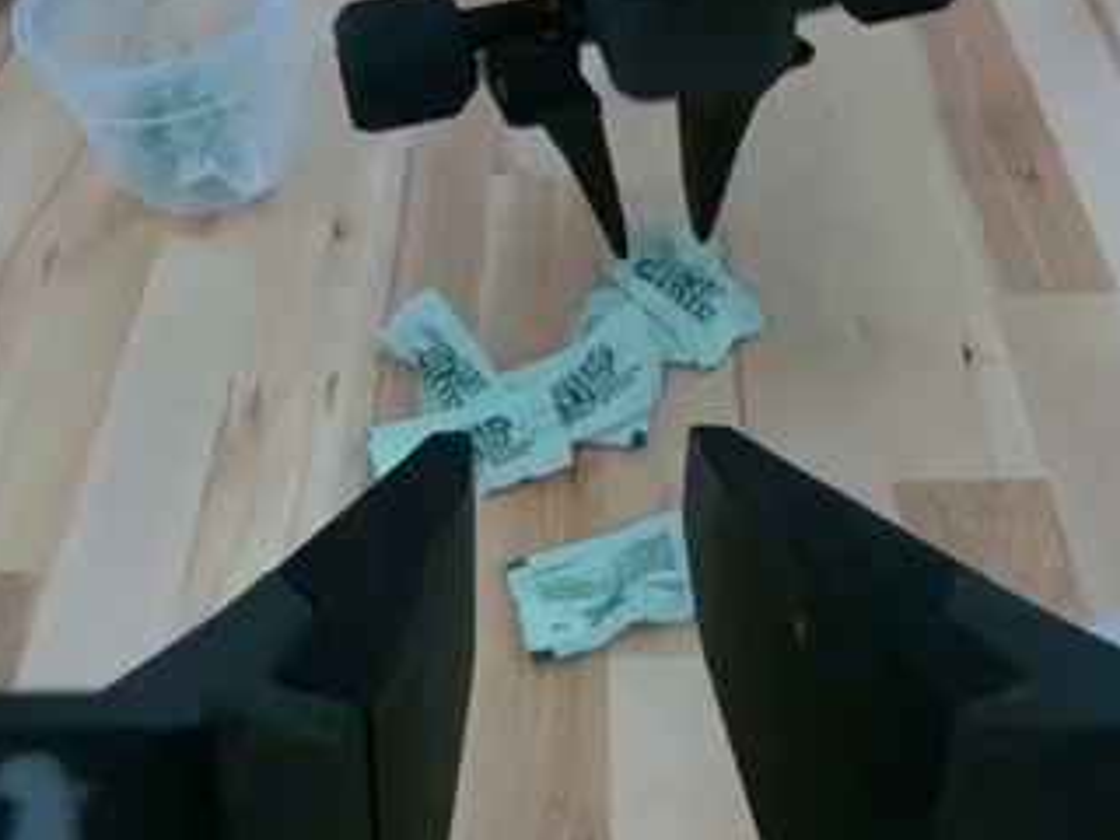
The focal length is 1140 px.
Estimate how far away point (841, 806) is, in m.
0.072
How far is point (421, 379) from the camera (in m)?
0.392
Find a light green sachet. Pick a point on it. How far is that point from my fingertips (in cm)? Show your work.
Where the fingertips would meet: at (592, 482), depth ≈ 11.0 cm
Light green sachet: at (600, 586), depth ≈ 33.1 cm
Ahead = object depth − fingertip depth = 33.1 − 11.0 = 22.1 cm
Right of the fingertips ≈ 2.3 cm
Down from the fingertips ≈ 6.9 cm
Straight-line distance = √(ahead² + right² + down²) = √(22.1² + 2.3² + 6.9²) = 23.3 cm
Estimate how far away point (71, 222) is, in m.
0.467
